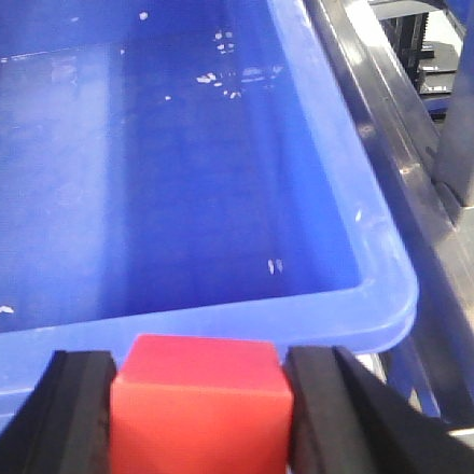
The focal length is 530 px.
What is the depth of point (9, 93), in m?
0.541
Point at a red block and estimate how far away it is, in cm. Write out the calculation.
Position in the image: (201, 406)
Edge pixels: (111, 425), (288, 427)
Size in pixels = sqrt((288 - 111)^2 + (427 - 425)^2) = 177 px
Physical size: about 3.2 cm
Distance from the camera = focal length * physical size / size in pixels = 530 * 3.2 / 177 = 9.6 cm
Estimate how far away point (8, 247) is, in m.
0.419
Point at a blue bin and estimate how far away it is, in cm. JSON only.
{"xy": [88, 175], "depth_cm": 46.0}
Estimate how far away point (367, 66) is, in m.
0.507
